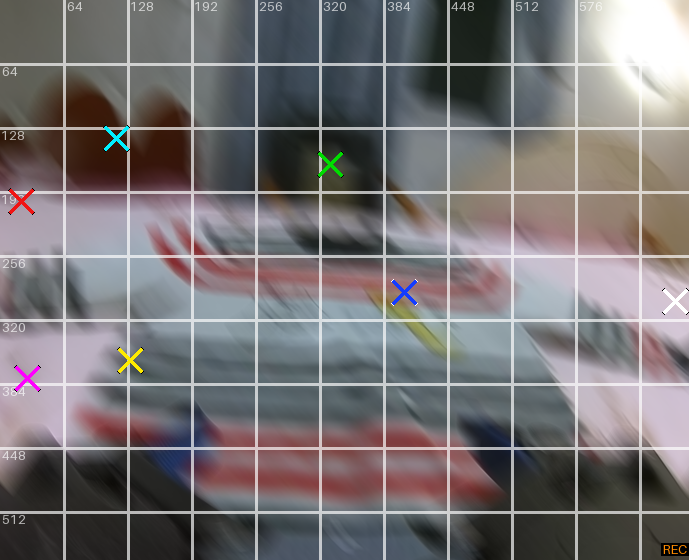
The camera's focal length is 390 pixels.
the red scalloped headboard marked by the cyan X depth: 162.9 centimetres.
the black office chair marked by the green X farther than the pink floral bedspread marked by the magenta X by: 131.7 centimetres.
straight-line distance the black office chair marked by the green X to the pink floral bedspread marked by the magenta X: 145.2 centimetres.
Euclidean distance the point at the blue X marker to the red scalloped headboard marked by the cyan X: 181.3 centimetres.
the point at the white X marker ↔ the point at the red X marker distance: 138.9 centimetres.
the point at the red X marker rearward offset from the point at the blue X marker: 8.3 centimetres.
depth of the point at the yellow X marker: 31.1 centimetres.
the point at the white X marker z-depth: 62.1 centimetres.
